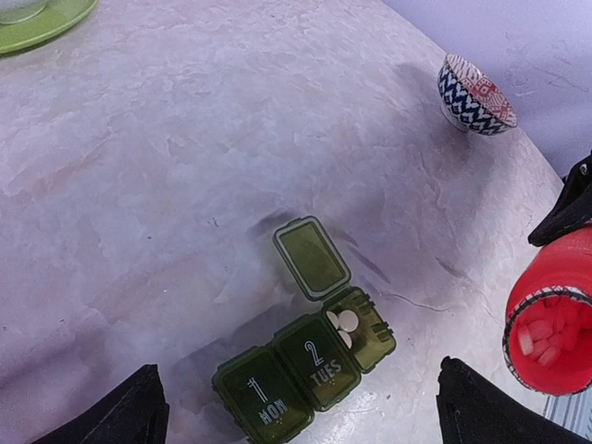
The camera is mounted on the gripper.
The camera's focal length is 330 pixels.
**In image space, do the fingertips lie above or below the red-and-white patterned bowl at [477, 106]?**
Below.

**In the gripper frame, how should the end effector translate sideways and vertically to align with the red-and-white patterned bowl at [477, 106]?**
0.185 metres right and 0.068 metres up.

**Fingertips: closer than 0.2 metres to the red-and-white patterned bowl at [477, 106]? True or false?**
False.

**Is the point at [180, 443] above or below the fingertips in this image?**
Below.

